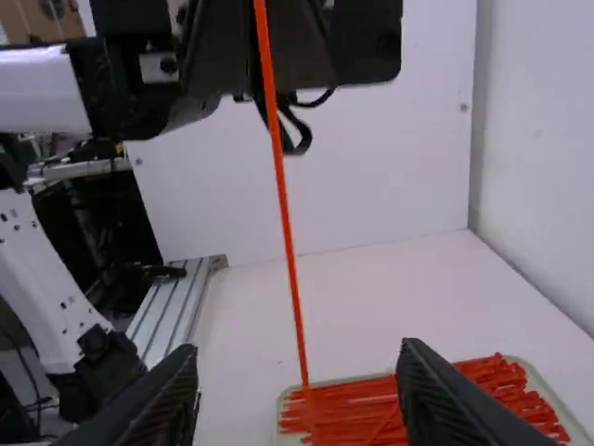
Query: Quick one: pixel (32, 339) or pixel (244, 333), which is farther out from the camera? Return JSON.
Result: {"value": "pixel (244, 333)"}
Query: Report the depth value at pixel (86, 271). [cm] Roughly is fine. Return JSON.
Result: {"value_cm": 216}
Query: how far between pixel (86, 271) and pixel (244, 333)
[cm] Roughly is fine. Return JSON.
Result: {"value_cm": 187}
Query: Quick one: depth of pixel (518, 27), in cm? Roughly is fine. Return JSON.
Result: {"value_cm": 67}
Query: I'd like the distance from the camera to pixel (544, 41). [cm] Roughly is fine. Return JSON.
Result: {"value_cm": 62}
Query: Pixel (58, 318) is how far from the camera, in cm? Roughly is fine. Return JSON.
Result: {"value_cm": 37}
